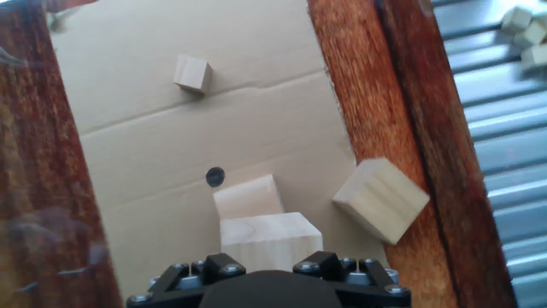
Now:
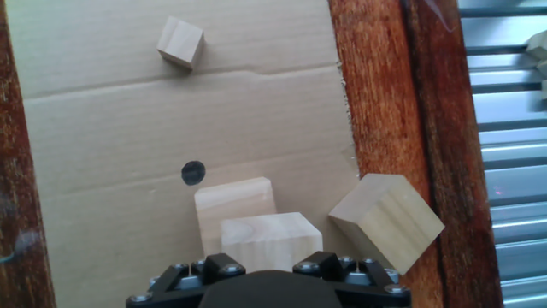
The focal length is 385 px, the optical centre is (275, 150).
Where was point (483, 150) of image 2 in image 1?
[472, 125]
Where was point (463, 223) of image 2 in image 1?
[459, 194]
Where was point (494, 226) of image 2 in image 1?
[490, 193]
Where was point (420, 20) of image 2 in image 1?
[396, 17]
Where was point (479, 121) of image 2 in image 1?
[463, 100]
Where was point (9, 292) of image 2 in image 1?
[87, 285]
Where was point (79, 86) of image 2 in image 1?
[119, 119]
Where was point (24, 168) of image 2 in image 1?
[86, 188]
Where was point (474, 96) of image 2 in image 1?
[457, 76]
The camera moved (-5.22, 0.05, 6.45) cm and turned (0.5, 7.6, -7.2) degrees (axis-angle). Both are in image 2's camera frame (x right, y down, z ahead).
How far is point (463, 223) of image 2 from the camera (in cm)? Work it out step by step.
Same point in image 1: (459, 194)
Lens distortion: small
Without the rotation = (459, 194) rotated by (-0.5, -7.6, 7.2) degrees = (393, 214)
Parallax in x = 393 - 463 = -70 px
Pixels from centre = 393 - 275 = 118 px
Depth = (focal length * move right - pixels from centre * move ahead) / parallax = (385 * (-5.22) - 118 * 6.45) / (-70) = (-2009.7 - 761.1) / (-70) = -2770.8 / (-70) = 39.6 cm
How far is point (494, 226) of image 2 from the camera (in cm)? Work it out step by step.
Same point in image 1: (490, 193)
Lens distortion: small
Without the rotation = (490, 193) rotated by (-0.5, -7.6, 7.2) degrees = (421, 216)
Parallax in x = 421 - 494 = -73 px
Pixels from centre = 421 - 275 = 146 px
Depth = (focal length * move right - pixels from centre * move ahead) / parallax = (385 * (-5.22) - 146 * 6.45) / (-73) = (-2009.7 - 941.7) / (-73) = -2951.4 / (-73) = 40.4 cm
